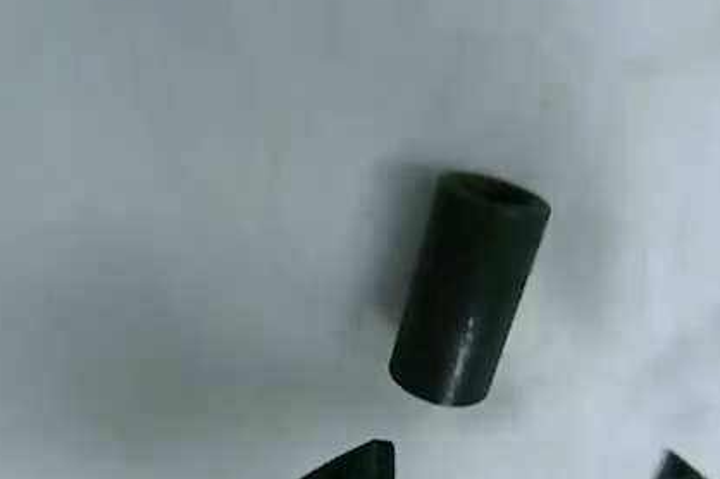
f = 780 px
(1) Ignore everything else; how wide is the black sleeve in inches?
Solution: 0.8 in
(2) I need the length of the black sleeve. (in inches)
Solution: 1.6 in
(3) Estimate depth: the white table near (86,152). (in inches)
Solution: 5.6 in
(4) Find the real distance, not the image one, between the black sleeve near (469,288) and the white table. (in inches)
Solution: 2.9 in
